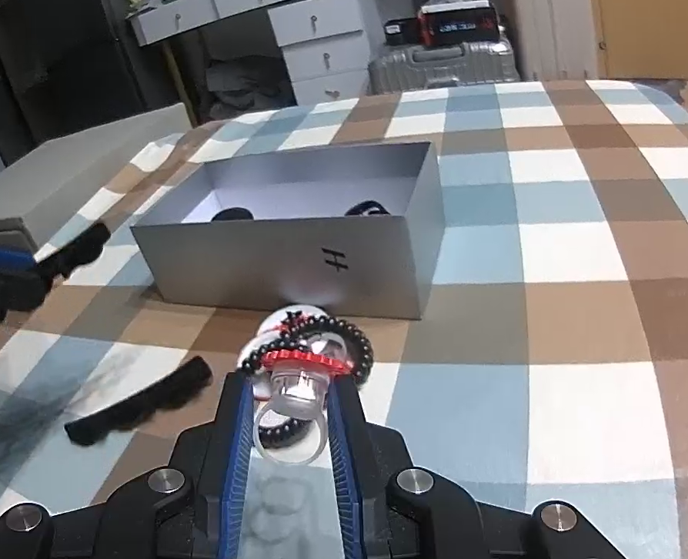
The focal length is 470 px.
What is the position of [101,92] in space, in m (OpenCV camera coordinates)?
(-1.098, -0.867, 1.857)

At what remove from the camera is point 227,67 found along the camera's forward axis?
1.939 m

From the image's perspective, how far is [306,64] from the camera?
5.462 feet

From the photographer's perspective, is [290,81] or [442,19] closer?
[442,19]

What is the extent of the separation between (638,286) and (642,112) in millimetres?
307

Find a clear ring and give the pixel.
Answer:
(291, 436)

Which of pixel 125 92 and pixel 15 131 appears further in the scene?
pixel 15 131

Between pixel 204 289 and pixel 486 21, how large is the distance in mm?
1325

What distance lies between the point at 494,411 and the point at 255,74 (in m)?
2.020

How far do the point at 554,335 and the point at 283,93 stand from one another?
191.1 cm

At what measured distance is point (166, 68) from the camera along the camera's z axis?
6.338 ft

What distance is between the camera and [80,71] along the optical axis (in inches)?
71.09

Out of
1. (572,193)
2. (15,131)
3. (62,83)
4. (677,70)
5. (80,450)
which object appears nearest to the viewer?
(80,450)

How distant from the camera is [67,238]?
461mm

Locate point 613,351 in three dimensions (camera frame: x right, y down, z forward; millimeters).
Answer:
(132, 35, 203)

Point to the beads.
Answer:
(341,339)

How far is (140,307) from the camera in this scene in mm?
321

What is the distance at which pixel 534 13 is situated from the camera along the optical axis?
130.9 centimetres

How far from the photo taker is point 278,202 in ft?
1.154

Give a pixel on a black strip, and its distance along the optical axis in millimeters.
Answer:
[141,403], 230 millimeters
